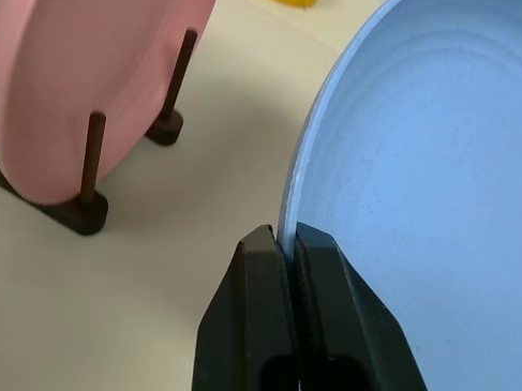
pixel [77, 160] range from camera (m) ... 0.234
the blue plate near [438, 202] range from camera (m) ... 0.143
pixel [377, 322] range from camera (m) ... 0.070
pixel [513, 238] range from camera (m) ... 0.157
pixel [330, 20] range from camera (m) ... 0.542
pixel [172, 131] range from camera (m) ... 0.321
